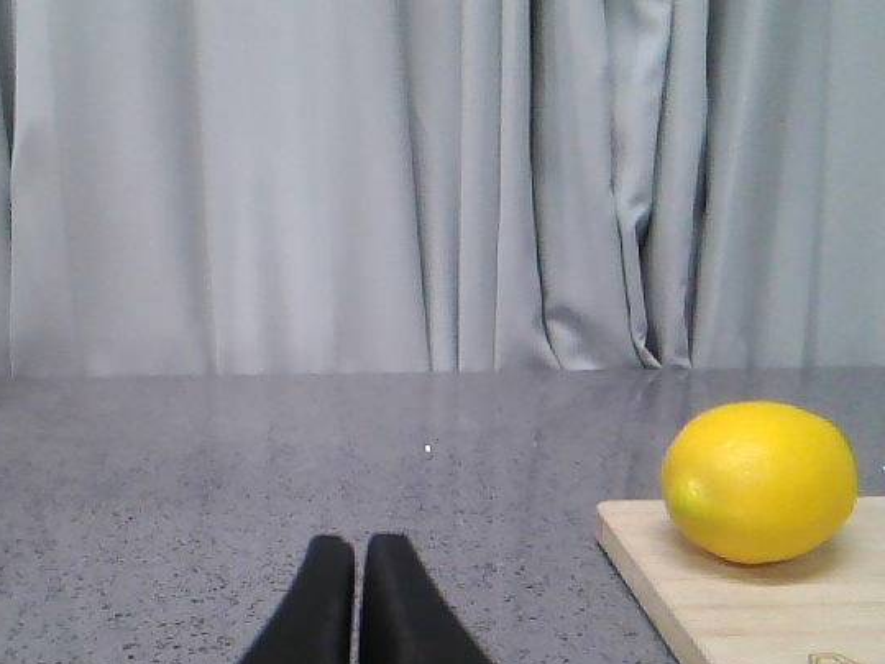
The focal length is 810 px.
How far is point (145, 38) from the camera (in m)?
0.655
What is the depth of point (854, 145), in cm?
71.6
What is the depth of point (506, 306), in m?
0.706
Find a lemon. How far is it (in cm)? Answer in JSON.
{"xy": [759, 475], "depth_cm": 30.9}
